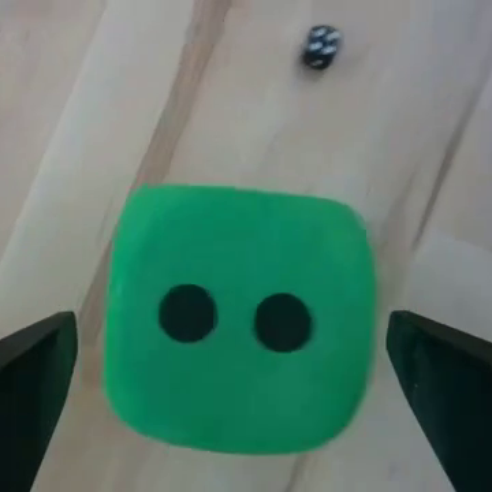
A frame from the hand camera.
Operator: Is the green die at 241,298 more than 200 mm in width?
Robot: No
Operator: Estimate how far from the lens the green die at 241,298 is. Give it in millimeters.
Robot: It's 124 mm away.
